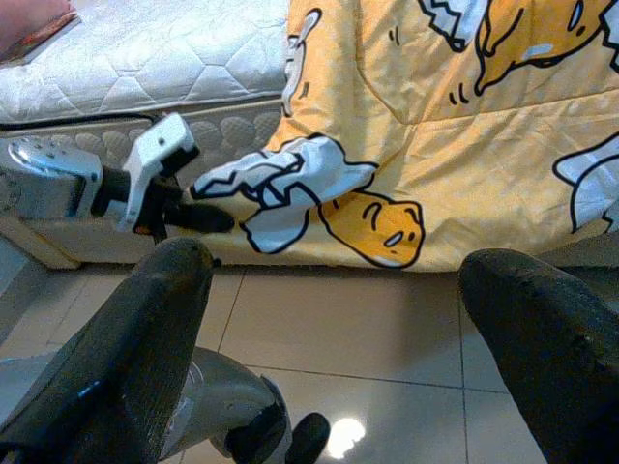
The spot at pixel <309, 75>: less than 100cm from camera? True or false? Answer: True.
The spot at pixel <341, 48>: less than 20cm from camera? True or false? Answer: False.
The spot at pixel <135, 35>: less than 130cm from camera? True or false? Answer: True.
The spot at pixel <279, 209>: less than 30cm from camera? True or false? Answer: False.
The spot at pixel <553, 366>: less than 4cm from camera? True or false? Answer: False.
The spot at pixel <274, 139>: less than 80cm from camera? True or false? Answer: True.
